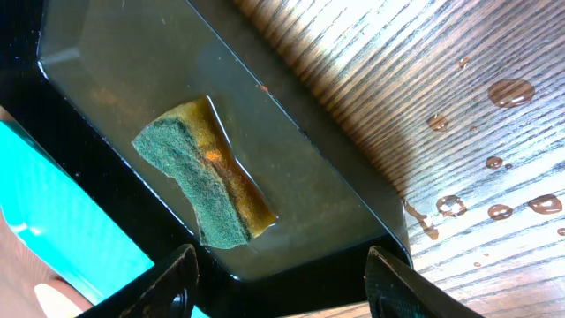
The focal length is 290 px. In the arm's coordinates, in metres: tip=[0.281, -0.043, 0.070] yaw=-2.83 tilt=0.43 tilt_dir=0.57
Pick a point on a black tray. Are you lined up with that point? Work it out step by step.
Black tray: pixel (344, 163)
Spot straight below the gripper: (338, 155)
Offset right in the image ≈ 0.008 m
Offset up in the image ≈ 0.012 m, after correcting for the viewing angle (in raw pixels, the point is below the landing spot)
Image right, in the arm's axes = (cos(yaw), sin(yaw)) = (cos(-2.83), sin(-2.83)) = (-0.952, -0.307)
Image up, in the arm's axes = (-sin(yaw), cos(yaw)) = (0.307, -0.952)
Move = offset right · image right + offset up · image up = 0.008 · (-0.952, -0.307) + 0.012 · (0.307, -0.952) = (-0.004, -0.014) m
Target = tip + move = (0.281, -0.043) + (-0.004, -0.014) = (0.277, -0.057) m
Length of the move = √((-0.004)² + (-0.014)²) = 0.015 m
Lined up (within 0.02 m)? 0.015 < 0.02, so yes
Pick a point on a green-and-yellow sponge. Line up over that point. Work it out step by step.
Green-and-yellow sponge: pixel (207, 168)
Spot straight below the gripper: (338, 155)
Offset right in the image ≈ -0.070 m
Offset up in the image ≈ -0.011 m
Image right, in the arm's axes = (cos(yaw), sin(yaw)) = (cos(-2.83), sin(-2.83)) = (-0.952, -0.307)
Image up, in the arm's axes = (-sin(yaw), cos(yaw)) = (0.307, -0.952)
Move = offset right · image right + offset up · image up = -0.070 · (-0.952, -0.307) + (-0.011) · (0.307, -0.952) = (0.063, 0.032) m
Target = tip + move = (0.281, -0.043) + (0.063, 0.032) = (0.344, -0.011) m
Length of the move = √(0.063² + 0.032²) = 0.071 m
Lined up to begin with (within 0.02 m)? 0.071 ≥ 0.02, so no
